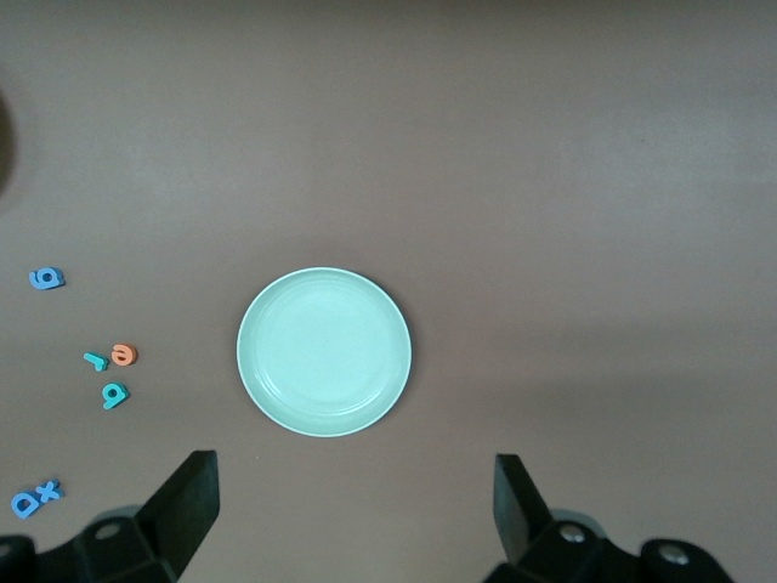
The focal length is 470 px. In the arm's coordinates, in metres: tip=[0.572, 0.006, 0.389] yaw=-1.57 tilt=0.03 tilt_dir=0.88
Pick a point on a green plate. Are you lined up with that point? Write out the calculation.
Green plate: pixel (324, 352)
Going straight down, the gripper lands at: (386, 313)
Gap right in the picture ~ -0.074 m
Gap up in the picture ~ -0.048 m
Picture right, in the arm's axes = (cos(yaw), sin(yaw)) = (cos(-1.57), sin(-1.57)) = (0.001, -1.000)
Picture up, in the arm's axes = (-sin(yaw), cos(yaw)) = (1.000, 0.001)
Move = gap right * picture right + gap up * picture up = -0.074 * (0.001, -1.000) + (-0.048) * (1.000, 0.001) = (-0.048, 0.074) m
New position = tip + move = (0.572, 0.006) + (-0.048, 0.074) = (0.524, 0.080) m
Distance to move = sqrt((-0.048)**2 + 0.074**2) = 0.088 m
Lined up (within 0.02 m)? 0.088 >= 0.02, so no
